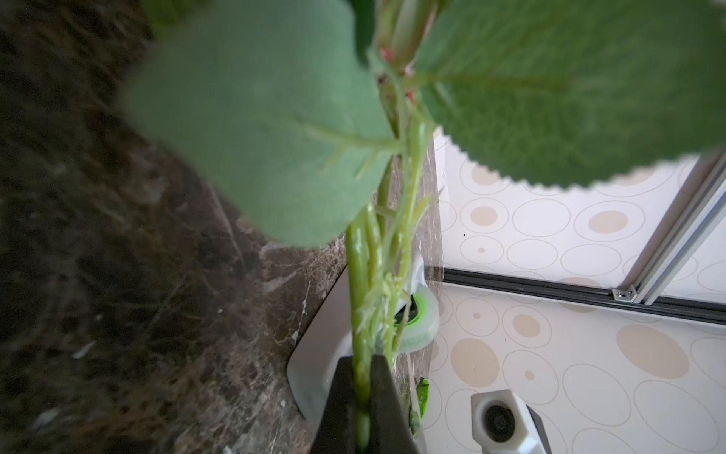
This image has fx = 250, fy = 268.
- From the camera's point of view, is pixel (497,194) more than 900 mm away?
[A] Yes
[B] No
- [B] No
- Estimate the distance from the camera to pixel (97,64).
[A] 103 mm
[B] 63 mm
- [B] 63 mm
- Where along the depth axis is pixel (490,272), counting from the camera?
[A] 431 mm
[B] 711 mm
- [B] 711 mm
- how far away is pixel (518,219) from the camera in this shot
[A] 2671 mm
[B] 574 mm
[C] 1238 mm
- [B] 574 mm
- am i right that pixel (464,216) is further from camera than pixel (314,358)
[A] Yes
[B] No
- [A] Yes
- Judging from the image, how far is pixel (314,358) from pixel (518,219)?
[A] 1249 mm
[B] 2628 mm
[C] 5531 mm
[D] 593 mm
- [D] 593 mm
